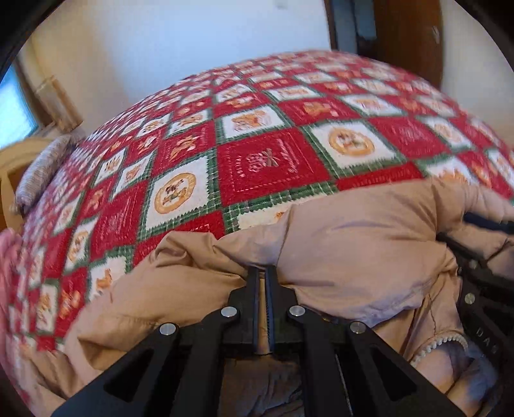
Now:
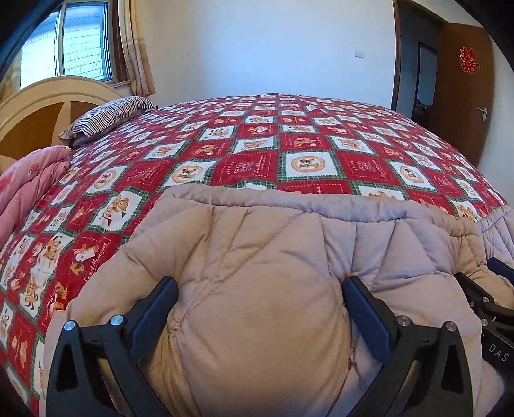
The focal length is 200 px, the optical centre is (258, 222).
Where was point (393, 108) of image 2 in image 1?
[335, 46]
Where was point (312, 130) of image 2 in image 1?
[199, 119]
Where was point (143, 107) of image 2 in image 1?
[71, 143]
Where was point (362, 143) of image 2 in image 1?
[263, 114]
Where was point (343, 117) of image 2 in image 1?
[255, 77]
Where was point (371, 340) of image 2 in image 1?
on the gripper
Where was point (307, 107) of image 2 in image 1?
[215, 81]
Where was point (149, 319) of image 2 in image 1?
on the gripper
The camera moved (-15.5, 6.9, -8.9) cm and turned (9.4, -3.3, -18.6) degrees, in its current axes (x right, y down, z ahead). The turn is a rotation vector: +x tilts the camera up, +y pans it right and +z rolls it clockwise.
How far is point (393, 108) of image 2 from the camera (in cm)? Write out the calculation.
Match in image 1: (335, 46)
Lens distortion: too large to triangulate
Depth by eye ≈ 153.9 cm
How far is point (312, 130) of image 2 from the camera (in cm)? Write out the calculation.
Match in image 1: (199, 119)
Lens distortion: too large to triangulate
Depth by eye ≈ 41.5 cm
